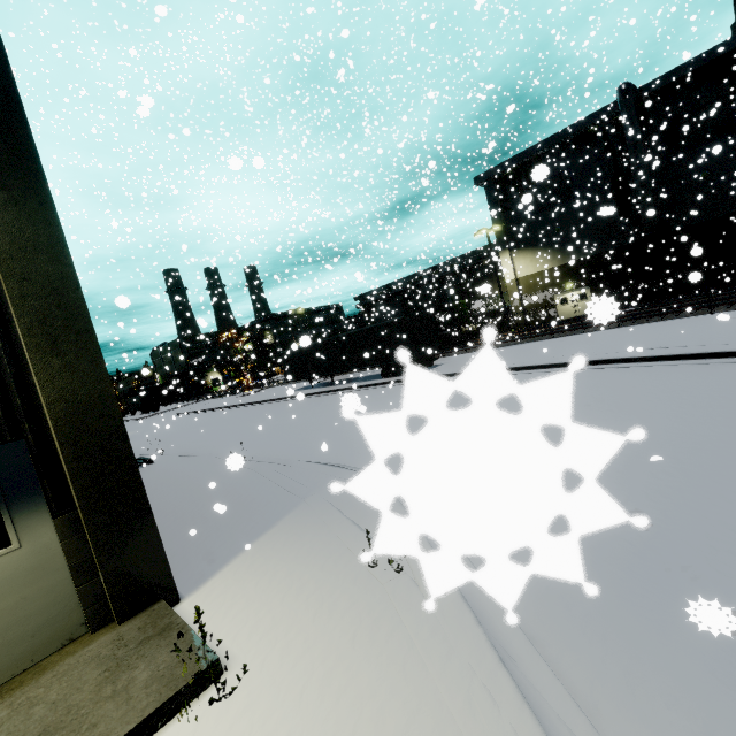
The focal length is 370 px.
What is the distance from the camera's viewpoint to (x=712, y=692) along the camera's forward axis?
2.63 metres

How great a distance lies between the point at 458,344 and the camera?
113 feet

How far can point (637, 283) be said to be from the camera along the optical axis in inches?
1190

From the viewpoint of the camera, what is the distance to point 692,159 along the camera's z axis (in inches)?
1055

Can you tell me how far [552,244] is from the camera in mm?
34156

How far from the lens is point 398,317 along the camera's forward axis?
2258 centimetres

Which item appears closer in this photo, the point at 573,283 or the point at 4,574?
the point at 4,574

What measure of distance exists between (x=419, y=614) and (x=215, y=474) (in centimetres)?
930

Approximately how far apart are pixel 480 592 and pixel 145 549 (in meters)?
4.19

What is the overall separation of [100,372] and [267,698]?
161 inches

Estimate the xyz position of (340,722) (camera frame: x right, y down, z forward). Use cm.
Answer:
(-21, 273, 284)

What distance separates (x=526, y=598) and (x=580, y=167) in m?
37.6

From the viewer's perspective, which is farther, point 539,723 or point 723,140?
point 723,140

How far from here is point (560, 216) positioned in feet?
109

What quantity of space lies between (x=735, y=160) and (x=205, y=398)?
69781 millimetres

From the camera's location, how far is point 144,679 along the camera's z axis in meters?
3.54

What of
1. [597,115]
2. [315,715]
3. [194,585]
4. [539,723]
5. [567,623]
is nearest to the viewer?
[539,723]

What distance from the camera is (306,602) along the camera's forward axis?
4.32 m

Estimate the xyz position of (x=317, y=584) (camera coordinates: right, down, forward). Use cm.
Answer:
(-62, 271, 459)

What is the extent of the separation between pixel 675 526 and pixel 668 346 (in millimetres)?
10472

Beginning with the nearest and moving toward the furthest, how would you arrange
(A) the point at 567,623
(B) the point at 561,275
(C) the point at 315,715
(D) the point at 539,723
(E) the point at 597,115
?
1. (D) the point at 539,723
2. (C) the point at 315,715
3. (A) the point at 567,623
4. (E) the point at 597,115
5. (B) the point at 561,275

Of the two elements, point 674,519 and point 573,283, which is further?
point 573,283

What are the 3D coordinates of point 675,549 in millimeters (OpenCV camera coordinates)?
(3357, 1976, 4016)
